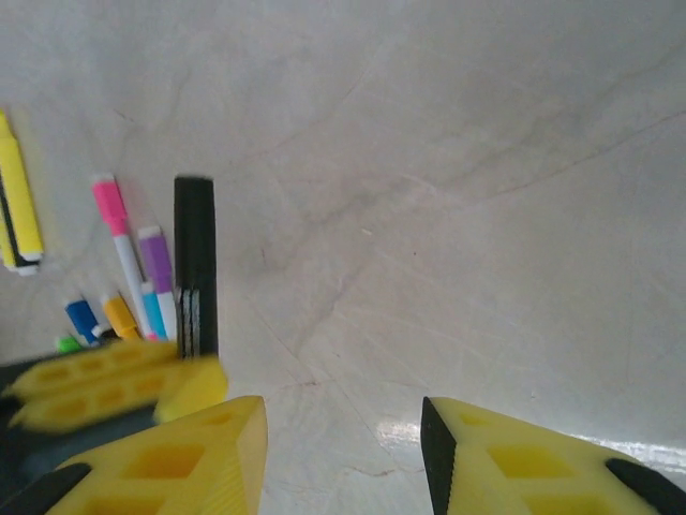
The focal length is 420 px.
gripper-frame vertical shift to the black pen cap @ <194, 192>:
up: 2.8 centimeters
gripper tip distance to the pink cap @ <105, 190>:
24.4 centimeters
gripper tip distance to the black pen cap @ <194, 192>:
9.7 centimeters
